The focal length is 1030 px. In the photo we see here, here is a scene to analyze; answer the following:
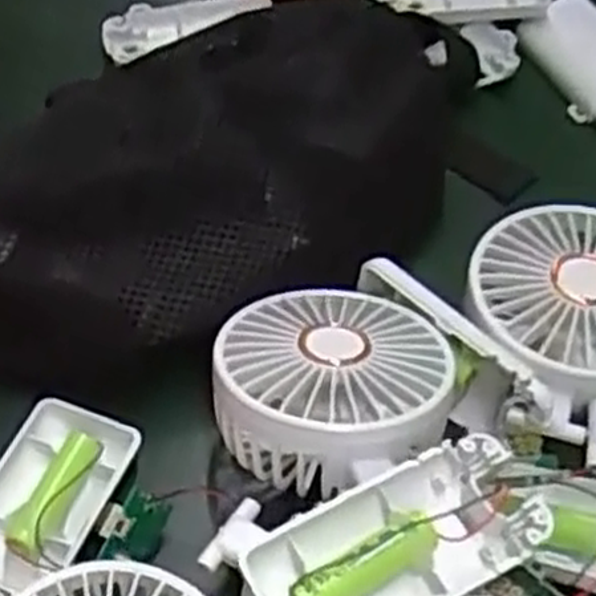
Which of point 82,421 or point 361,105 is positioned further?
point 361,105

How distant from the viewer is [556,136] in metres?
0.532

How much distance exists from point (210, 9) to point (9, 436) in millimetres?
270

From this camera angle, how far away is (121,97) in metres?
0.492

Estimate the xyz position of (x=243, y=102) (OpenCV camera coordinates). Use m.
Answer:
(-0.024, -0.087, 0.458)

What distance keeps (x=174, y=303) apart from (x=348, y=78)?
0.127 m

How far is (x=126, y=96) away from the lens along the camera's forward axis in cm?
48.9

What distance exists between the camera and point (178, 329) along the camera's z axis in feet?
1.298

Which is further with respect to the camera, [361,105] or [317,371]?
[361,105]

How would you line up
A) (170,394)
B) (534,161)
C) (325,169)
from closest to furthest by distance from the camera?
(170,394)
(325,169)
(534,161)

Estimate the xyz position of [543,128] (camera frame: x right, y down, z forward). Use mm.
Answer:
(126, -87, 535)

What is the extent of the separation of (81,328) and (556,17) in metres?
0.313

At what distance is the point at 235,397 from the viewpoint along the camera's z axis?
0.363 meters

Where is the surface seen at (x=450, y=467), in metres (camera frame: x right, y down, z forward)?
(0.050, 0.056, 0.345)

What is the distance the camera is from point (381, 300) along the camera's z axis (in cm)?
41.2

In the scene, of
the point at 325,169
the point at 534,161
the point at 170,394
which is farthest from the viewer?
the point at 534,161

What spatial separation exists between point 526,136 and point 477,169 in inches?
1.45

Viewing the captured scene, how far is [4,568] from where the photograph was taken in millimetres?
372

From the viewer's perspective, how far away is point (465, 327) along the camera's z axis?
1.305ft

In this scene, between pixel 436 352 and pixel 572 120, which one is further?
pixel 572 120

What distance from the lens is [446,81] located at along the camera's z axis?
541 millimetres

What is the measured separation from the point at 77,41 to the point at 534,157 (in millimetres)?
251

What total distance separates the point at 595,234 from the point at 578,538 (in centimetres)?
15.2
